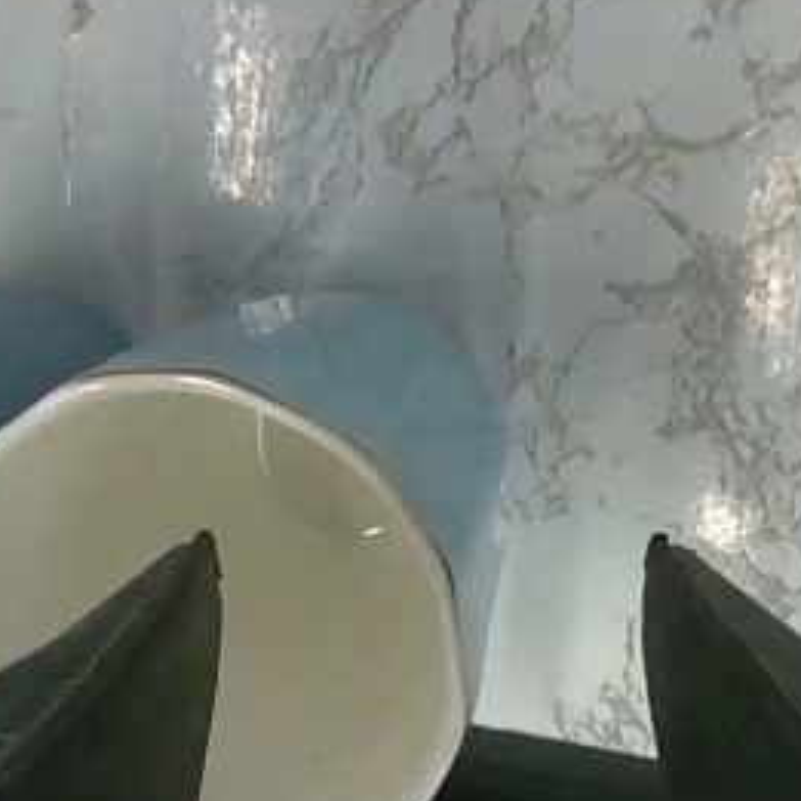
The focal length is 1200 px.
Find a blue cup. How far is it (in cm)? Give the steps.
Location: (317, 431)
Endpoints: (72, 383), (447, 767)
Apparent span = √((447 − 72)² + (767 − 383)²) = 537 px
Physical span ≈ 7.5 cm
Distance = focal length × physical span / apparent span = 1200 × 7.5 / 537 = 16.8 cm
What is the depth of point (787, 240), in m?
0.253
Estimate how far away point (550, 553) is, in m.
0.280
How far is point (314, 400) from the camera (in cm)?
16.9
